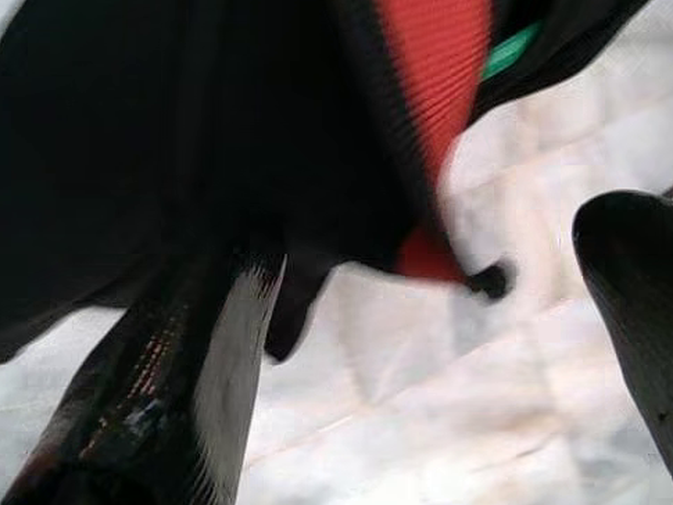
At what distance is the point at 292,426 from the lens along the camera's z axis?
847 mm

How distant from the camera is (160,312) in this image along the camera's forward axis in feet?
0.212

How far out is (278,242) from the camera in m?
0.098

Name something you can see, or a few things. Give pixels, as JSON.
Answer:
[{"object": "garment", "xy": [172, 108]}]

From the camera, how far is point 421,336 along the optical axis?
89.8cm

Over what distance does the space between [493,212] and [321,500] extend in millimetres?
530

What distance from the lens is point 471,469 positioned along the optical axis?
3.043 ft

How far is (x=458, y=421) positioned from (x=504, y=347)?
0.471 ft

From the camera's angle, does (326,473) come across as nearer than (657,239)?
No

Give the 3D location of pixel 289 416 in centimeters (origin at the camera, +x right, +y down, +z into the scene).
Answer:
(-7.1, 24.5, 84.5)

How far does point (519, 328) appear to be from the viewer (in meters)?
0.952

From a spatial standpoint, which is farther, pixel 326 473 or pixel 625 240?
pixel 326 473

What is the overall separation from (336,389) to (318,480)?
140 millimetres

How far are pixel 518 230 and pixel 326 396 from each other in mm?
421

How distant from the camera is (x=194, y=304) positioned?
0.216 ft

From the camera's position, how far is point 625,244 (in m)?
0.086

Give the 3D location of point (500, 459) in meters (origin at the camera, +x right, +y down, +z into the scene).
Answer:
(0.273, 0.345, 0.944)
